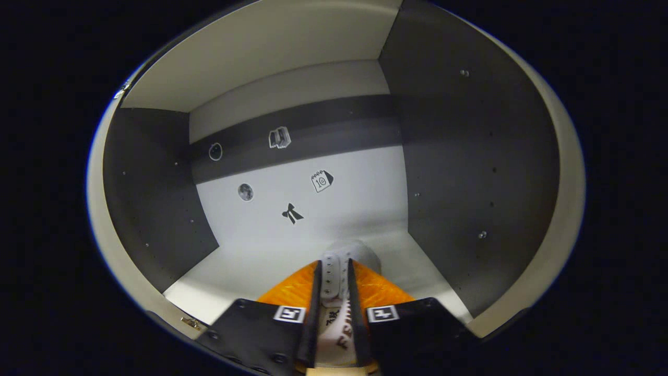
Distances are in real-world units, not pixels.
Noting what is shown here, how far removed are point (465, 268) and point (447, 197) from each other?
98mm

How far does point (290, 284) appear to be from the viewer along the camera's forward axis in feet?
0.33

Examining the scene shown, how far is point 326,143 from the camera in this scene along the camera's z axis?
289 millimetres

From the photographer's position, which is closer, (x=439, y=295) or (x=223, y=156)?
(x=439, y=295)

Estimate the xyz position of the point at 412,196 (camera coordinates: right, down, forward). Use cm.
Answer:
(14.5, 0.8, 29.1)

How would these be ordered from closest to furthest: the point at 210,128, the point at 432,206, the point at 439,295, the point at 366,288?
1. the point at 366,288
2. the point at 439,295
3. the point at 432,206
4. the point at 210,128

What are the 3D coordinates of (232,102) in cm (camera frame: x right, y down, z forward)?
(-22.7, -22.4, 26.4)

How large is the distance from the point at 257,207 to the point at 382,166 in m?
0.27

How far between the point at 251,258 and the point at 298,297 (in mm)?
289

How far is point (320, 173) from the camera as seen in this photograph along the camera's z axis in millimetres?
303

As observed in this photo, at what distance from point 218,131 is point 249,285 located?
356 millimetres

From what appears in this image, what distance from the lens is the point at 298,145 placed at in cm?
29.0

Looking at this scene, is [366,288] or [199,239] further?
[199,239]

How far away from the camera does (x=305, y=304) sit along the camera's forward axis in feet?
0.24

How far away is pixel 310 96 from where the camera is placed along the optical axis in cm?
26.6

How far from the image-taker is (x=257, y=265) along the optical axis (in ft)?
0.92

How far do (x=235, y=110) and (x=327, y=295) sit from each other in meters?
0.39

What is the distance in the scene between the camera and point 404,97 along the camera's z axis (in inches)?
8.18

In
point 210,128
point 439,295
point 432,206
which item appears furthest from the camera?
point 210,128

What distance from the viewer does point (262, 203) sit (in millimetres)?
318

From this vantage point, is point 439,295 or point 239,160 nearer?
point 439,295

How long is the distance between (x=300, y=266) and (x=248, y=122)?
33.4 cm

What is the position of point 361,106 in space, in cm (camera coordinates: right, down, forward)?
(4.9, -18.1, 27.0)
